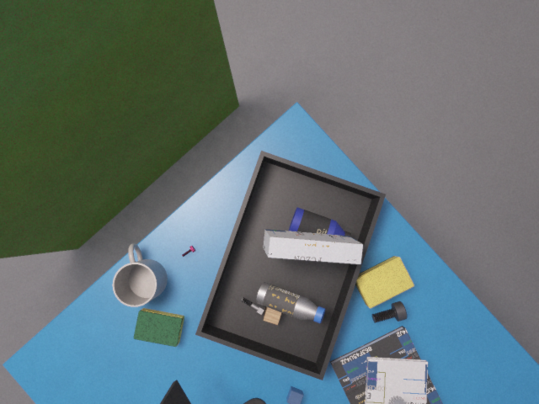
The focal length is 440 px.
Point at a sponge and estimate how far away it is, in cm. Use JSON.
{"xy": [383, 281], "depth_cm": 88.9}
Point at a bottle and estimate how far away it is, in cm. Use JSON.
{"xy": [289, 303], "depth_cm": 85.0}
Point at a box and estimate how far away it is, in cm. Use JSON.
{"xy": [312, 247], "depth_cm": 77.6}
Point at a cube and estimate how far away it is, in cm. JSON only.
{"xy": [272, 316], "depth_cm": 88.8}
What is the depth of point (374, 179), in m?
1.744
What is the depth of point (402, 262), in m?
0.892
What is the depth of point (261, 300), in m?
0.868
